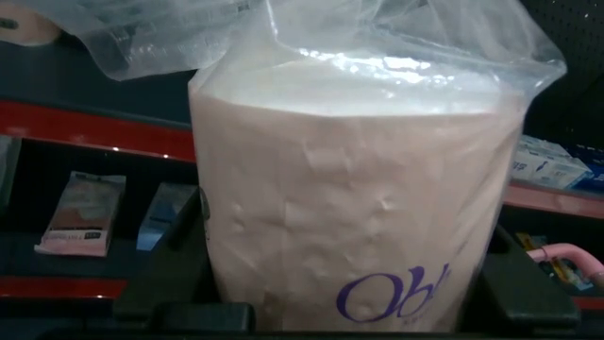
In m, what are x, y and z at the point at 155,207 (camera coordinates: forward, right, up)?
(0.670, -0.321, -0.082)

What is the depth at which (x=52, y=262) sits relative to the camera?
0.579 metres

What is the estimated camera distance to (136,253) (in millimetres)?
619

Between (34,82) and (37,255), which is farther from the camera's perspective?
(37,255)

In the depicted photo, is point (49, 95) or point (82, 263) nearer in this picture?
point (49, 95)

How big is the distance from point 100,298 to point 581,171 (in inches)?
35.16

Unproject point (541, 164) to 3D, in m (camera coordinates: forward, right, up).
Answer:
(0.504, 0.389, 0.008)

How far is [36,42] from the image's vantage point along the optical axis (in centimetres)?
38.9

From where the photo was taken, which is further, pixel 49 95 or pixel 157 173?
pixel 157 173

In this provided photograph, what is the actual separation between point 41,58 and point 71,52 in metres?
0.035

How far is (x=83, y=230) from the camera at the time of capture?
0.594 meters

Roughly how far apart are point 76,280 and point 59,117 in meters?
0.400

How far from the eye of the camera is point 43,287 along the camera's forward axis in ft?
1.854

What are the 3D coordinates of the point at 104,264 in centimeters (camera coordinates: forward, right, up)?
(59.2, -38.3, -18.4)

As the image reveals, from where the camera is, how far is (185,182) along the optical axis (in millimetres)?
743

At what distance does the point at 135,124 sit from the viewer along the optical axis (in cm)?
34.2

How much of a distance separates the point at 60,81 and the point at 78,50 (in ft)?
0.276

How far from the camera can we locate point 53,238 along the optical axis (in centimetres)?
57.4

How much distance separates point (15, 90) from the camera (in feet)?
1.056

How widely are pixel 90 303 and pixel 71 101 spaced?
0.443m

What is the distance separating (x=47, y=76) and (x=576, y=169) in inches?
30.83
